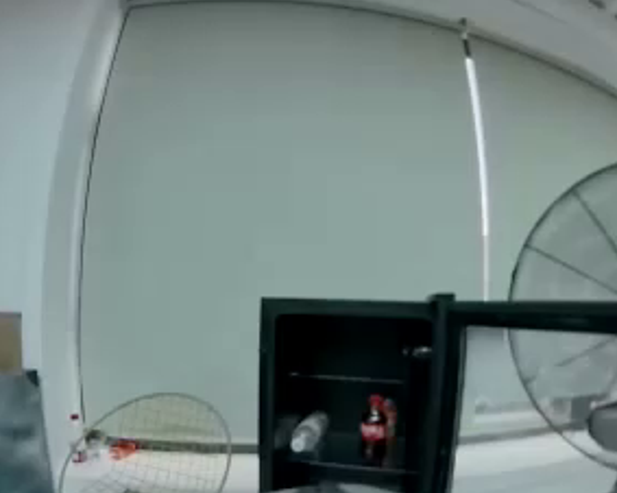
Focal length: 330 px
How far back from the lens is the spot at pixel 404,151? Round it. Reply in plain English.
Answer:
Depth: 1.4 meters.
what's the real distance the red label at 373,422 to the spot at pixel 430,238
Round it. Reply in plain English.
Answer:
roughly 0.9 meters
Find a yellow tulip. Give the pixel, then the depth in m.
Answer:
I can't find the yellow tulip in this picture.
